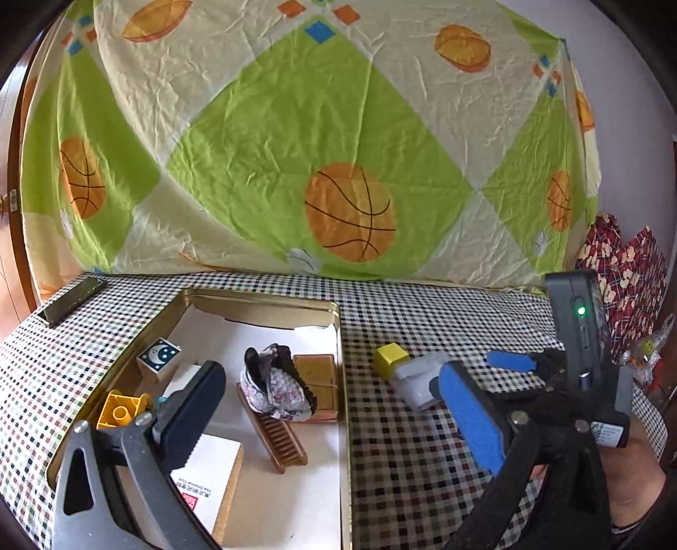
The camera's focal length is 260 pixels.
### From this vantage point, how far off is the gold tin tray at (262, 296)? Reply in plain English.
In camera coordinates, the gold tin tray at (262, 296) has a depth of 30.3 centimeters.

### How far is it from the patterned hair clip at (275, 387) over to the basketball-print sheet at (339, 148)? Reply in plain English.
The Euclidean distance from the patterned hair clip at (275, 387) to the basketball-print sheet at (339, 148) measures 33.2 centimeters.

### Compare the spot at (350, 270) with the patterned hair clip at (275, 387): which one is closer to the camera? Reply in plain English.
Looking at the spot at (350, 270) and the patterned hair clip at (275, 387), the camera sits closer to the patterned hair clip at (275, 387).

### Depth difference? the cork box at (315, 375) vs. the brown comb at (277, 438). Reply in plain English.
The depth gap between the brown comb at (277, 438) and the farther cork box at (315, 375) is 5.8 centimeters.

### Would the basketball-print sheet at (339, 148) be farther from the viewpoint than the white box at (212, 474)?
Yes.

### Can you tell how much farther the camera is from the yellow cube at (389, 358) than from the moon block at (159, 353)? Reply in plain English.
From the viewpoint, the yellow cube at (389, 358) is farther than the moon block at (159, 353) by approximately 5.9 centimeters.

